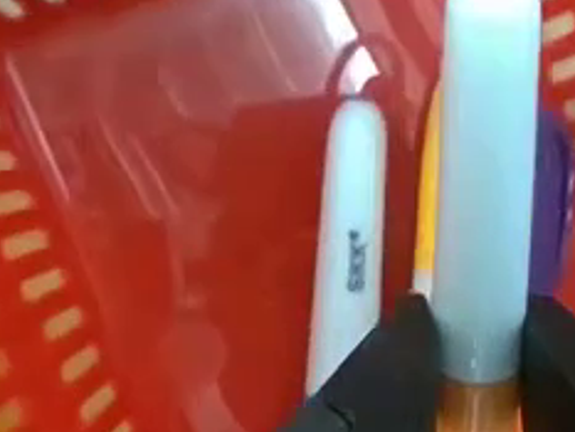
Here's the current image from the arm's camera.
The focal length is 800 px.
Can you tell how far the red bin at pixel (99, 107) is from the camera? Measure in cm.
~14 cm
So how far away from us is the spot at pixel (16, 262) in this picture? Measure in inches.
~5 in
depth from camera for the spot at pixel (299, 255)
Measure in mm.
~144 mm
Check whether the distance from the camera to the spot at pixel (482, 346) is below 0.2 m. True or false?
true
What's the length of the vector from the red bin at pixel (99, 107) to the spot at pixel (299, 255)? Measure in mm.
~43 mm
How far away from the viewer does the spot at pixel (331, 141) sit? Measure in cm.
~14 cm
